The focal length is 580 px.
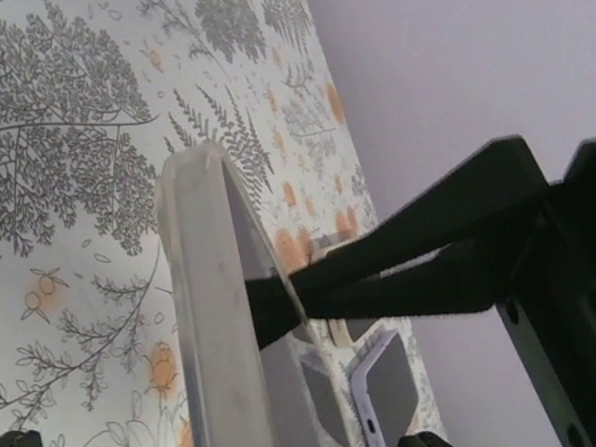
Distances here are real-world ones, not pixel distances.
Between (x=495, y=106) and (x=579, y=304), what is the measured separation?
54.9 cm

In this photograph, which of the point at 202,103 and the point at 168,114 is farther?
the point at 202,103

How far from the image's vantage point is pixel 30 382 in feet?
0.544

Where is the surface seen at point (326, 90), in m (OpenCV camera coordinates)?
(0.026, -0.137, 0.616)

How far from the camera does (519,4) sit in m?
0.655

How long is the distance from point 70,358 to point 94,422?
2.4 cm

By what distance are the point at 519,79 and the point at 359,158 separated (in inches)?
7.36

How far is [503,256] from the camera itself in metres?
0.180

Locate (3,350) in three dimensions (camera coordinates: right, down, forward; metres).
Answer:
(-0.088, 0.038, 0.160)

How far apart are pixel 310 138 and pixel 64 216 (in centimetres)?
33.9

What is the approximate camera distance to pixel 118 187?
23.8cm

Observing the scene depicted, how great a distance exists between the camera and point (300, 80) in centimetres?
54.1

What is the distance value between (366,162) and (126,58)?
18.73 inches

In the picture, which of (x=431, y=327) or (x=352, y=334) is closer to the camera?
(x=352, y=334)

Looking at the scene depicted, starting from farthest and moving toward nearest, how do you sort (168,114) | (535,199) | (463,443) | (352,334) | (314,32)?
(463,443), (314,32), (352,334), (168,114), (535,199)

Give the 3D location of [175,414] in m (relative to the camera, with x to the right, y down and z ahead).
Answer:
(-0.051, 0.079, 0.230)

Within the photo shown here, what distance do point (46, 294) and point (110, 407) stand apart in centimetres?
4.8

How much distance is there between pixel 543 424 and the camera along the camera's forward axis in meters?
0.722

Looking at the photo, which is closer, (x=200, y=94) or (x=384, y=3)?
(x=200, y=94)

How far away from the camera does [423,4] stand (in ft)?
2.225

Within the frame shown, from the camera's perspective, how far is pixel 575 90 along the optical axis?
25.76 inches

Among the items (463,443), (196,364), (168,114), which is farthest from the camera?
(463,443)

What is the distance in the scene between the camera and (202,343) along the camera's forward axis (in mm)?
82
